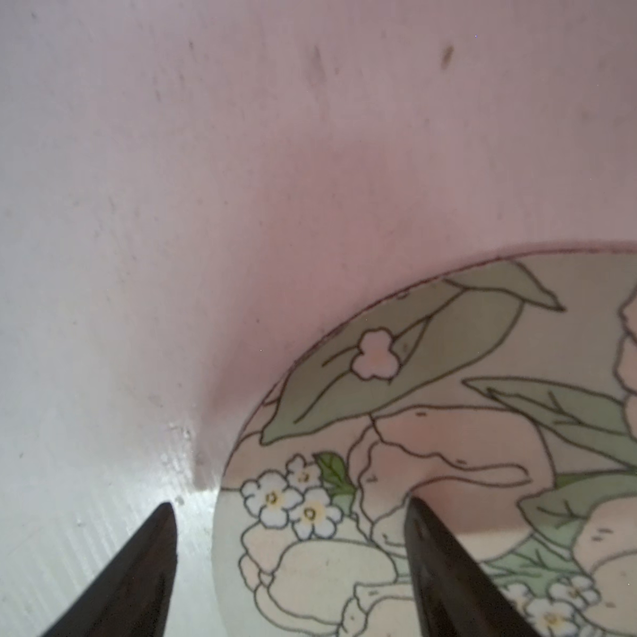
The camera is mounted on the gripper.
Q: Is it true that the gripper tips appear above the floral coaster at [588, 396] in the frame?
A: no
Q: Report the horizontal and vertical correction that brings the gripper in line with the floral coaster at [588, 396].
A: 2.7 in to the right, 1.4 in up
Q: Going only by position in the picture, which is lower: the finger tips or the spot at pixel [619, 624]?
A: the spot at pixel [619, 624]
